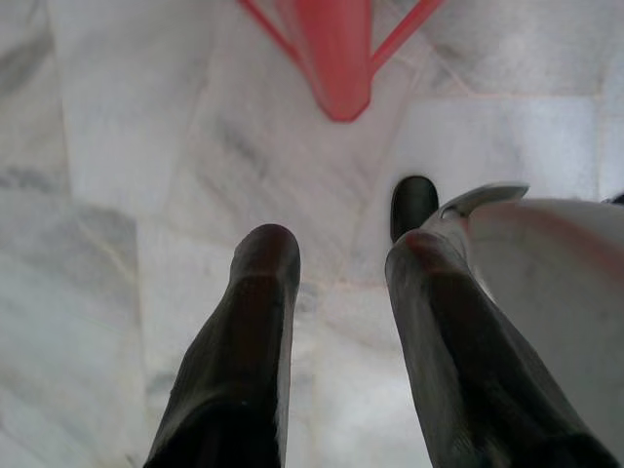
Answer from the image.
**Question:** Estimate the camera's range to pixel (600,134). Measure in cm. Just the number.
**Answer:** 56.3

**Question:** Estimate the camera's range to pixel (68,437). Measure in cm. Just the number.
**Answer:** 83.9

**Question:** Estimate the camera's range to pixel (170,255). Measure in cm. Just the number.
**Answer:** 70.0

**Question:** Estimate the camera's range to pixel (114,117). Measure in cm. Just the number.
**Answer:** 67.5

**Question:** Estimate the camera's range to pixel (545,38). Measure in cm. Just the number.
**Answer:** 55.4

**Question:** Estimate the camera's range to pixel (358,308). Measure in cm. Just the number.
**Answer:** 65.6

